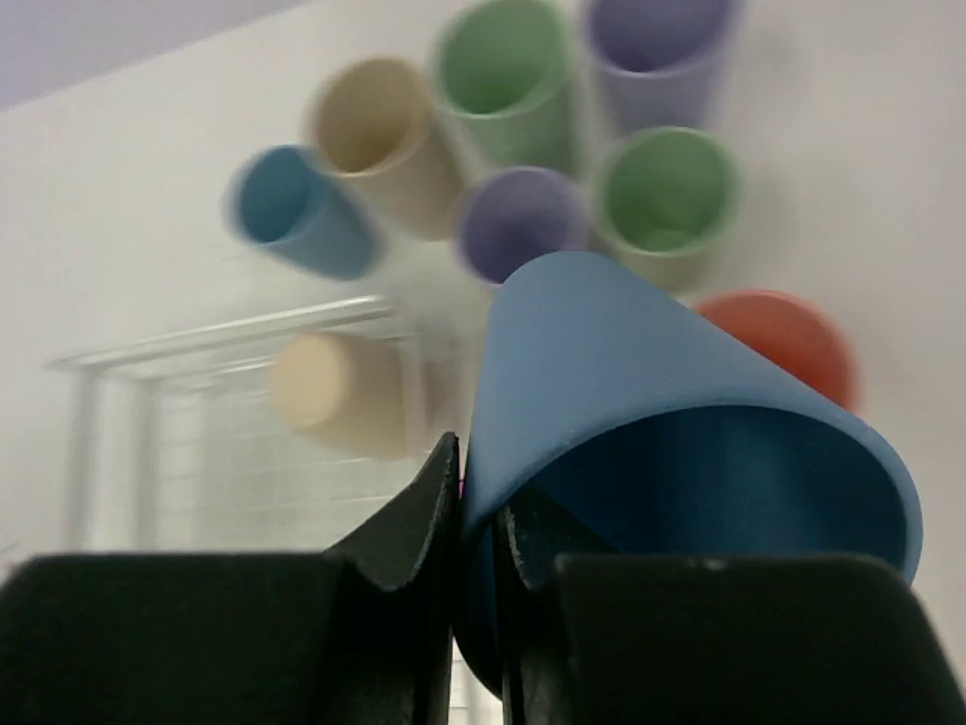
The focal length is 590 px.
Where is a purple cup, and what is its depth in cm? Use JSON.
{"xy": [658, 52], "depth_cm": 38.7}
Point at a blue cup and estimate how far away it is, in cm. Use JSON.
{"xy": [290, 210], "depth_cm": 46.0}
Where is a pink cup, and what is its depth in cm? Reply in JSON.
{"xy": [776, 323], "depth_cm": 29.0}
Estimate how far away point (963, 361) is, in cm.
35.0
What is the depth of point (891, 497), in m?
0.10
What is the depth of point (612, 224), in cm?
37.2
